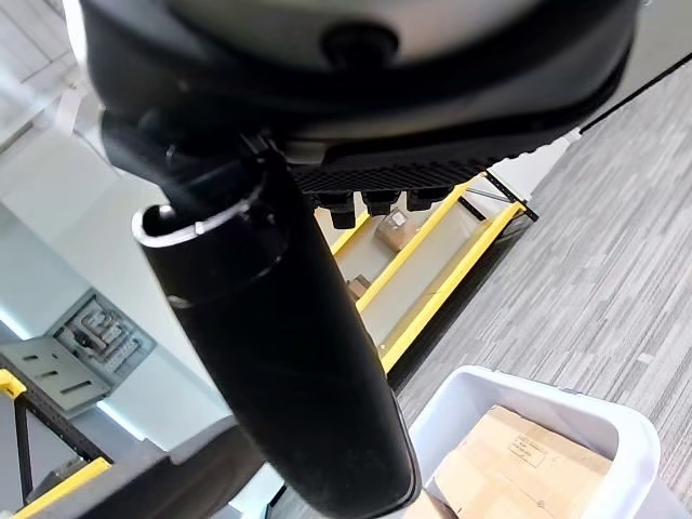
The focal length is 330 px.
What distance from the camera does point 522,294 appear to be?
1.58 meters

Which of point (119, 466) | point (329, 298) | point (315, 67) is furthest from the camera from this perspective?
point (119, 466)

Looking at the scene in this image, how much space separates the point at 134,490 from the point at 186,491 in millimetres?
18

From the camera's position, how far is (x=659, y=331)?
2.910 ft

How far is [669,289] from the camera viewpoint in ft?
3.14

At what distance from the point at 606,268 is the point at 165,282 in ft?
5.22

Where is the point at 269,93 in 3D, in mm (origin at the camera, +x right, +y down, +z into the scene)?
(-12, -28, 52)

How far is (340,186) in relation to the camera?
0.08 meters

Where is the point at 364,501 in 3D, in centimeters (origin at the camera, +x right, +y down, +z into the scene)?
(0.6, 6.4, 9.1)

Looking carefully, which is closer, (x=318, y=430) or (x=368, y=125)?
(x=368, y=125)

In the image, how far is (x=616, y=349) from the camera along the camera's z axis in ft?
3.12

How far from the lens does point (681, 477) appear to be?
2.028ft

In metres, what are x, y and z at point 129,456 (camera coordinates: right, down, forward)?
(-0.065, 0.056, 0.099)

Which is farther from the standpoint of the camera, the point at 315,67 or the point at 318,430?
the point at 318,430

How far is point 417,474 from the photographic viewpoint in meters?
0.11

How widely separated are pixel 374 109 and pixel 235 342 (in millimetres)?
51

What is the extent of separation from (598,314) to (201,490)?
1.38 meters

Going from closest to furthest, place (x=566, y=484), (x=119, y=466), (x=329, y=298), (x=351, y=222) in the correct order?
(x=329, y=298) < (x=119, y=466) < (x=351, y=222) < (x=566, y=484)

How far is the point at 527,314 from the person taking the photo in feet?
4.76

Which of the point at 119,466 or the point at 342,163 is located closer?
the point at 342,163

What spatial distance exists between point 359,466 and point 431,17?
9.6 centimetres

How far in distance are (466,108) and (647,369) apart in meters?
1.12

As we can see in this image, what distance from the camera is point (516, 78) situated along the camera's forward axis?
5.1cm
